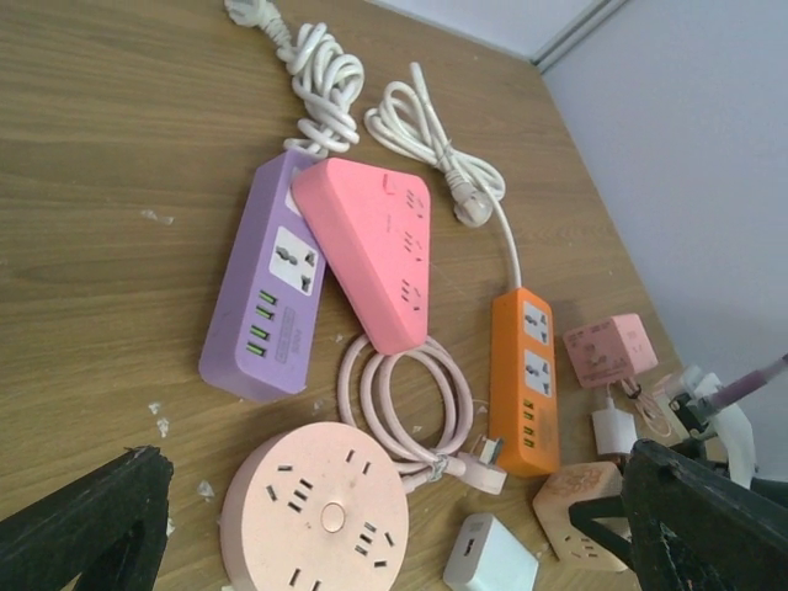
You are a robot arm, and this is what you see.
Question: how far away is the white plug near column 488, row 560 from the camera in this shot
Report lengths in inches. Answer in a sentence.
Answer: Measured from the camera, the white plug near column 488, row 560 is 11.9 inches away.

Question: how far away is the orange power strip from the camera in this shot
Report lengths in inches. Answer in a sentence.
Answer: Measured from the camera, the orange power strip is 14.7 inches away.

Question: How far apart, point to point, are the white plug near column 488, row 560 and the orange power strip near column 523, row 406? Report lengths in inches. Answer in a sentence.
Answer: The white plug near column 488, row 560 and the orange power strip near column 523, row 406 are 4.6 inches apart.

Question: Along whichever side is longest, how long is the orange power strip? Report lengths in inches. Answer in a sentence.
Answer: The estimated length of the orange power strip is 6.2 inches.

